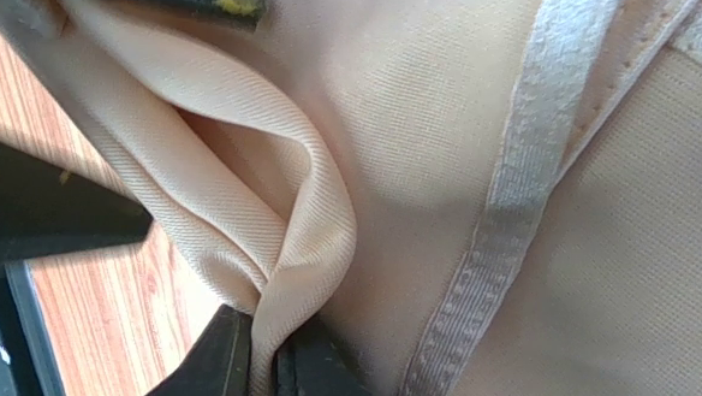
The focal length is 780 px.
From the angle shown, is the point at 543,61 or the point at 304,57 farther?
the point at 304,57

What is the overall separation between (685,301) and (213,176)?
2.90 inches

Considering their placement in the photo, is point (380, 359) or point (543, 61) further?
point (380, 359)

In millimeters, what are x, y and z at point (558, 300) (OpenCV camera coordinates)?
(31, 16, 122)

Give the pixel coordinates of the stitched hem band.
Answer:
[570,108]

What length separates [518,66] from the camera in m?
0.114

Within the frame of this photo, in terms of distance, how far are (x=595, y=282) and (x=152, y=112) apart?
0.247 feet

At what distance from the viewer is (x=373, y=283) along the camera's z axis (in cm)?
14.1

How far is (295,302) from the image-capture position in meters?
0.125

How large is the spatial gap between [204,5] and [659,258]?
2.93 inches

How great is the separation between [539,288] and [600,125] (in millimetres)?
28

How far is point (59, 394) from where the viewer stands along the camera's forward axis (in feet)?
0.871

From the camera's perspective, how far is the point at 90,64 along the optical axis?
0.127m

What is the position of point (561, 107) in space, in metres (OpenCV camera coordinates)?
(0.029, -0.012, 0.111)

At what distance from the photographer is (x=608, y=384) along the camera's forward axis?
12.1 cm

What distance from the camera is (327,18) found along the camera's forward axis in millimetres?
134

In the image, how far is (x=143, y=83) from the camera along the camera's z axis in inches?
5.11

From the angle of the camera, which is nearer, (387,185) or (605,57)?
(605,57)
